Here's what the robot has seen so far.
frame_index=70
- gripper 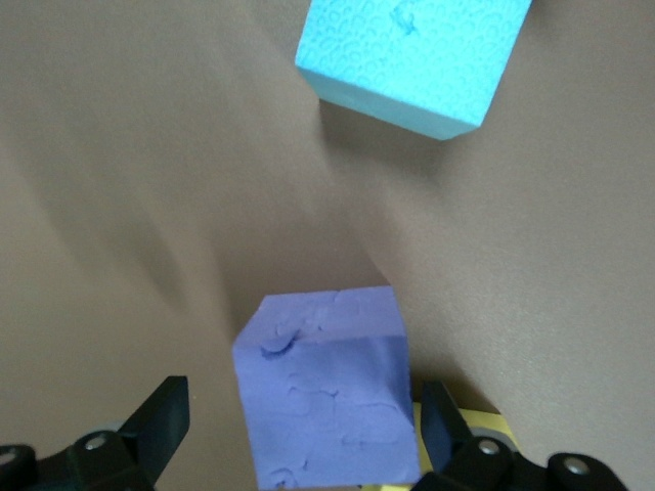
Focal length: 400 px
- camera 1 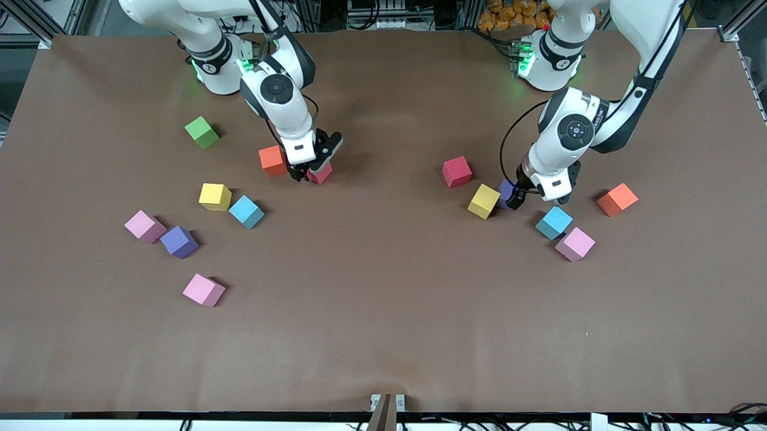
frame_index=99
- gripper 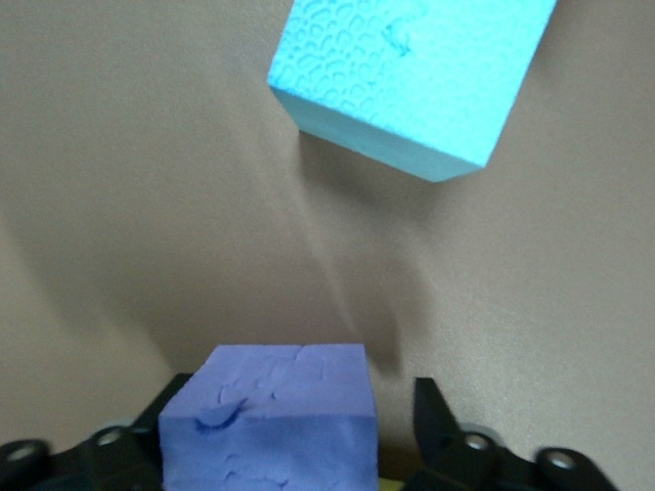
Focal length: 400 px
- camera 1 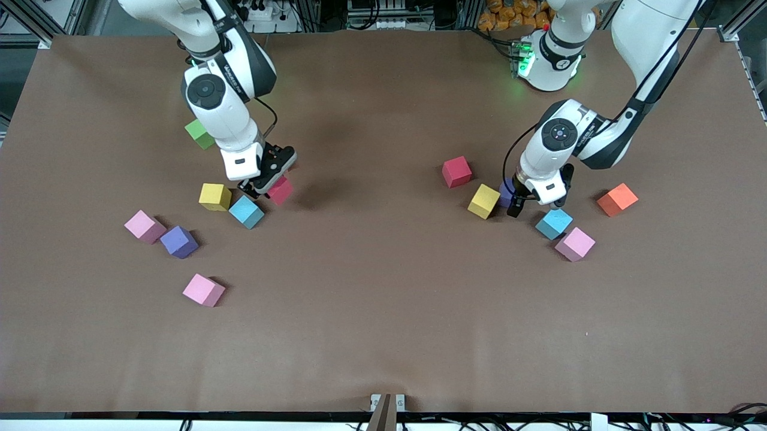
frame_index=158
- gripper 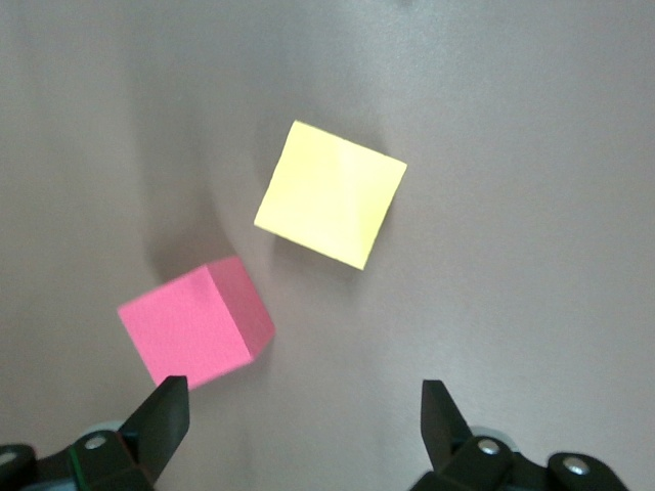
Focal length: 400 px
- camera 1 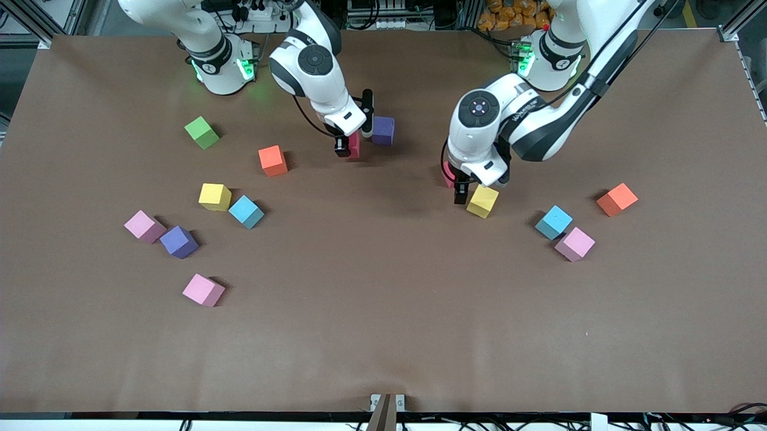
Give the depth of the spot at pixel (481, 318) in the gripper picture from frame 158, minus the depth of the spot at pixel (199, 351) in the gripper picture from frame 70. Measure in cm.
6.1 centimetres
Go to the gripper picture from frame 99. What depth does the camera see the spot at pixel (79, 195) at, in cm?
Around 16.3 centimetres
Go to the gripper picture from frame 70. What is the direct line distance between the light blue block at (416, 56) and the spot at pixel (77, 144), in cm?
Around 16.3 centimetres
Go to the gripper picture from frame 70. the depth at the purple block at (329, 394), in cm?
Around 13.7 centimetres
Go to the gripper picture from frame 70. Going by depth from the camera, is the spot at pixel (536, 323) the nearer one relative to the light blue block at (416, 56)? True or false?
False
